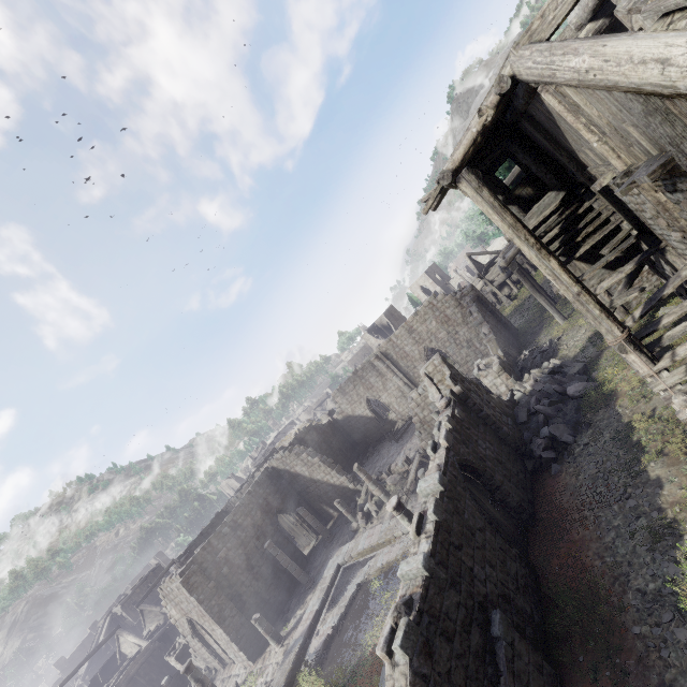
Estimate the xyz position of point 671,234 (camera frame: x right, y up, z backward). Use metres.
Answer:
(6.95, 2.31, -7.28)

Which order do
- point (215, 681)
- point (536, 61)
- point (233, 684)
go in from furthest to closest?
point (215, 681) > point (233, 684) > point (536, 61)

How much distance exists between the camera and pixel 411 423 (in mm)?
30594

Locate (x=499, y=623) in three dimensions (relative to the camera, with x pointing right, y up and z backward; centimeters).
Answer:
(331, -592, -727)

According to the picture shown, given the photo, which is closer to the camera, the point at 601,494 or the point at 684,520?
the point at 684,520

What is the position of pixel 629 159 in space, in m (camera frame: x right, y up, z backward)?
(5.23, 3.36, -6.28)

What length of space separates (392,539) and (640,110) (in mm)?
19407

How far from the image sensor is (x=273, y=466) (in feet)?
95.9

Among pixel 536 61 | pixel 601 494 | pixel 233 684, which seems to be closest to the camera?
pixel 536 61

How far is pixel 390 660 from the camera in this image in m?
6.38

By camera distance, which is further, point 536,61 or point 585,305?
point 585,305

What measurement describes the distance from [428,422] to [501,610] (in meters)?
13.9

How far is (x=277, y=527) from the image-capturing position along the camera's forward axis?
86.9 feet

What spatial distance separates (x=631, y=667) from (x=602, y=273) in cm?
1002

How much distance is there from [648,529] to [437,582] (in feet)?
18.0

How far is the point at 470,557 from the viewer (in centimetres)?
849

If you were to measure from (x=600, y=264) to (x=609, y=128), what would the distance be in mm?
4342

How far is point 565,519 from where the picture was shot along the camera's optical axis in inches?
417

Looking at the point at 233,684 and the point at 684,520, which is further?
the point at 233,684

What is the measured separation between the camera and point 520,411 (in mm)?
15742

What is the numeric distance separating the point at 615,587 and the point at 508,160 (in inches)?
1243

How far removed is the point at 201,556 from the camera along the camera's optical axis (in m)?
22.2

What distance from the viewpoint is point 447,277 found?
78.9 meters
